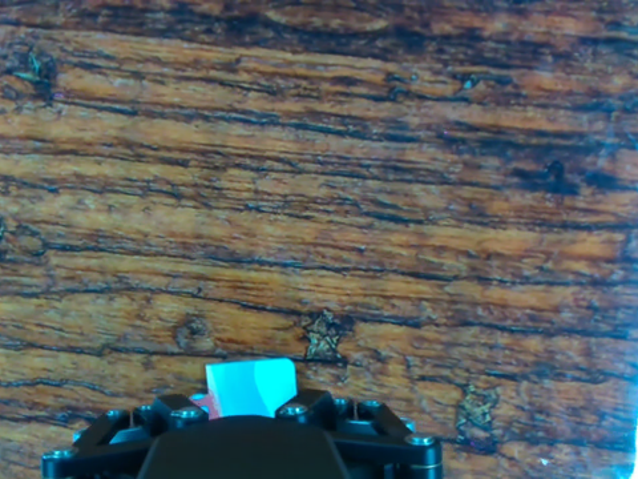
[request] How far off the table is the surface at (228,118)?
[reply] 0.0 cm
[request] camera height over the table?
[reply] 27.4 cm
